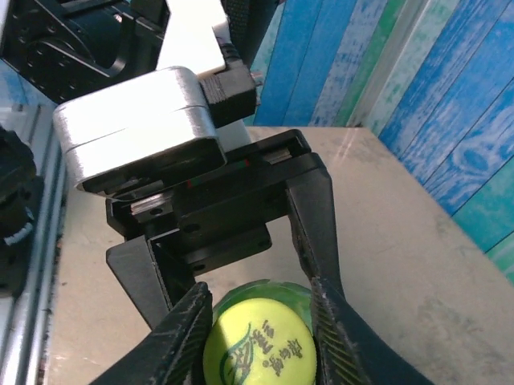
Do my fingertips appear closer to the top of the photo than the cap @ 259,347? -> yes
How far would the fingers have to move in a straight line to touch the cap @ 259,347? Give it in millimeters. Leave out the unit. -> 18
